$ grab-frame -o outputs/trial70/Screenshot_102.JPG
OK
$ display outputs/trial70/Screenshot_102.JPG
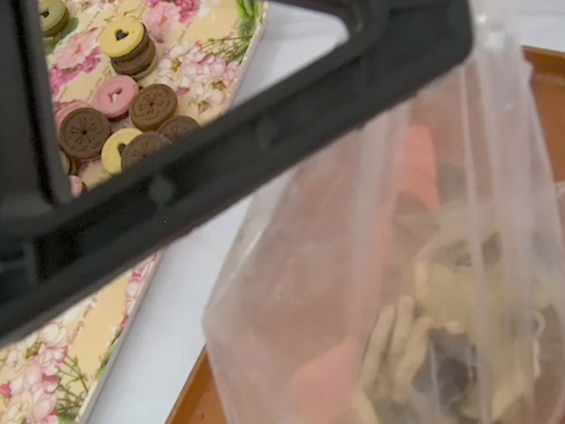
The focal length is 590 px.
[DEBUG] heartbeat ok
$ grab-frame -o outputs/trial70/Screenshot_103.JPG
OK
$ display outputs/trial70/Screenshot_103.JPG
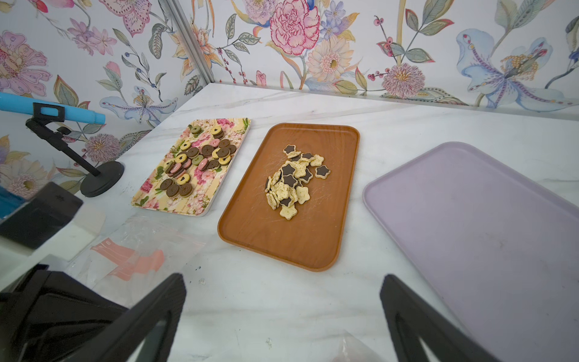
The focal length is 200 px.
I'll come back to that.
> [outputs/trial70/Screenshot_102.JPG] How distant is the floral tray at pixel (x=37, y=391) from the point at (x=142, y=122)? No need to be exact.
~0.15 m
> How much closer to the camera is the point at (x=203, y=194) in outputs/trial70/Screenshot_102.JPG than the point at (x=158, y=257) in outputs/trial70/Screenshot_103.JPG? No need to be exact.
0.30 m
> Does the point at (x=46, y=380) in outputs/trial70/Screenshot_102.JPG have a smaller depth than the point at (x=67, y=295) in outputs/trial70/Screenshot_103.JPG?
No
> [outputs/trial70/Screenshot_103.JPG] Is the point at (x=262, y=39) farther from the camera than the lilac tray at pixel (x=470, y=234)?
Yes
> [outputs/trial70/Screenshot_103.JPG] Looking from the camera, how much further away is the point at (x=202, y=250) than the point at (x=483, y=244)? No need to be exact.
~0.08 m
